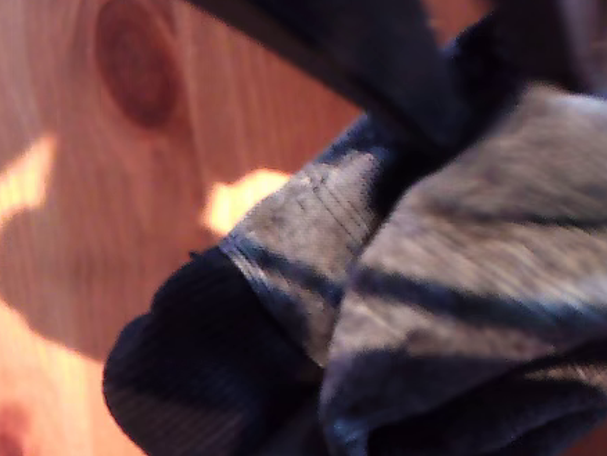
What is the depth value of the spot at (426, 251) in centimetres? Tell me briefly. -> About 9 cm from the camera.
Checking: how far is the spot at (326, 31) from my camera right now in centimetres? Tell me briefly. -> Somewhere near 9 cm.
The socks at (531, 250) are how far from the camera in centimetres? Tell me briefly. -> Approximately 9 cm.
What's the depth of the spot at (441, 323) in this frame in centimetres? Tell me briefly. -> Depth: 9 cm.
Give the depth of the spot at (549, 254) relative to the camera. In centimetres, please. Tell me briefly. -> About 9 cm from the camera.
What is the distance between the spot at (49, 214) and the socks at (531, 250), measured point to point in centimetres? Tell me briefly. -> About 12 cm apart.
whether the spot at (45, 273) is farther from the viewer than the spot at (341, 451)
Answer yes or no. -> Yes.
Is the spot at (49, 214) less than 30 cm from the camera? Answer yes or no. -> Yes.
